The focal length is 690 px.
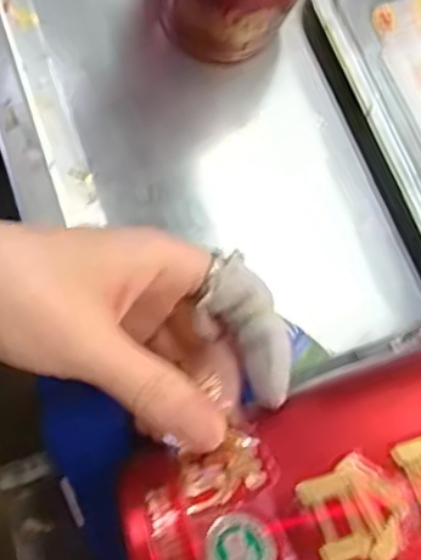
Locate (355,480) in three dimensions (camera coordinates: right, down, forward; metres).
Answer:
(0.047, 0.065, 0.240)

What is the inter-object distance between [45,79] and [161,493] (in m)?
0.257

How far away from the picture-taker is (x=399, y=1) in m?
0.442

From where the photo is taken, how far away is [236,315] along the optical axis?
10.86 inches

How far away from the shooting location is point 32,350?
23.7 centimetres

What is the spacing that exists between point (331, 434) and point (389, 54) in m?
0.272

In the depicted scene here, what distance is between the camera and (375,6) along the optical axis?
43.7 cm

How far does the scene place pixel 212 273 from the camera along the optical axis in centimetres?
27.1

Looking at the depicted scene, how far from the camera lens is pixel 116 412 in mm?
307

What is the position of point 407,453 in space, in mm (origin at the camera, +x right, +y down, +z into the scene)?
(63, 56, 240)

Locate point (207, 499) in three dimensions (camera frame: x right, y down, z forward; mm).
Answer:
(-2, 76, 246)

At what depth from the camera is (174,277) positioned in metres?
0.265

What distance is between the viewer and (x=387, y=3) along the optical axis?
0.439 metres

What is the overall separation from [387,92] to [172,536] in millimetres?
298

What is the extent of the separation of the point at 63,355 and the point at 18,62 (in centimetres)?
22.8

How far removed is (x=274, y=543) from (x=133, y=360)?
7.5 centimetres

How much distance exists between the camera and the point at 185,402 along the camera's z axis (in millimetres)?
251

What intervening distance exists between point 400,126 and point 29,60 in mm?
226
